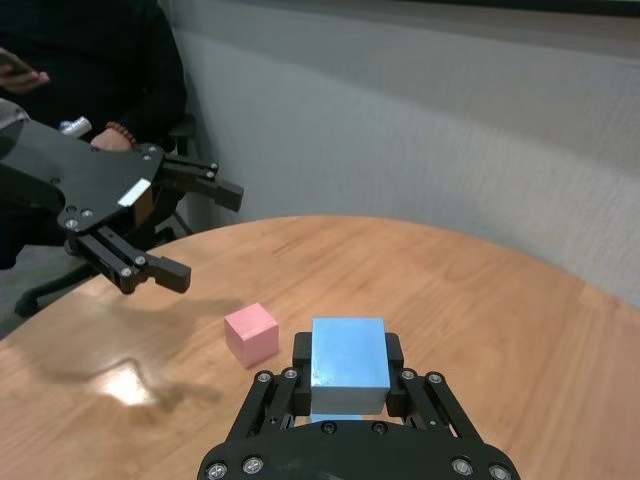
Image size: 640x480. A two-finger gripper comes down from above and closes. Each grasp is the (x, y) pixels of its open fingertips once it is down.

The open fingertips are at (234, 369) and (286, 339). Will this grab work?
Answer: Yes

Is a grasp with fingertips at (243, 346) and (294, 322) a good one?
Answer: No

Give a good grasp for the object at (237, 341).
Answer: [[221, 358], [280, 328]]

